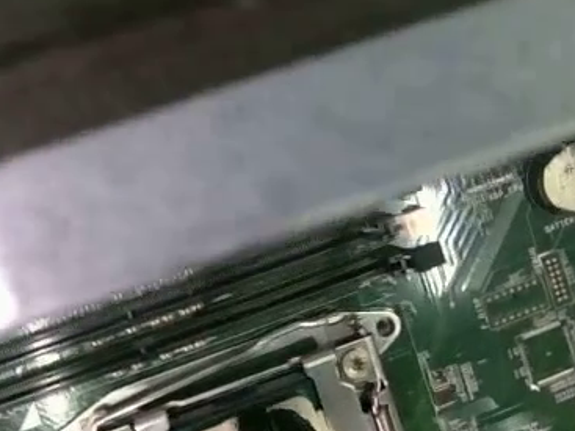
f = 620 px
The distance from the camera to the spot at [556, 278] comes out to 7.7 in.
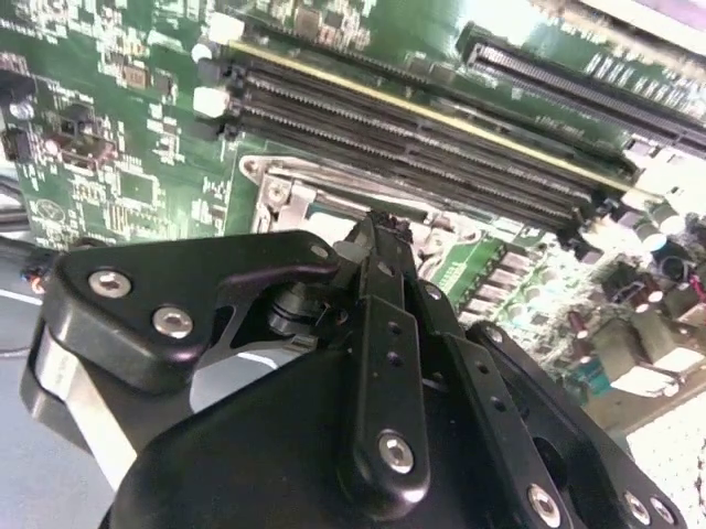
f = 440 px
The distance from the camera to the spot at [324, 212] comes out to 7.0 in.
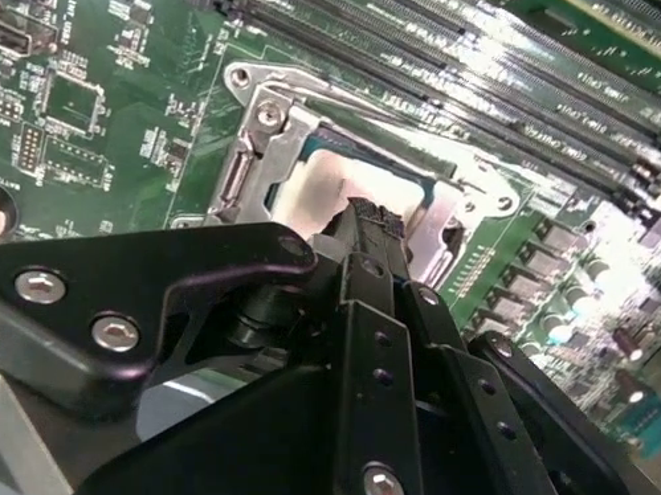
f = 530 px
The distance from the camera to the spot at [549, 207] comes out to 6.9 in.
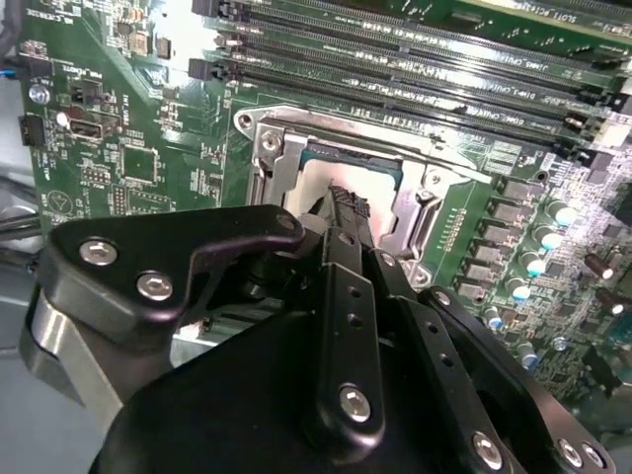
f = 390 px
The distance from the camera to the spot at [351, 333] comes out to 3.1 in.
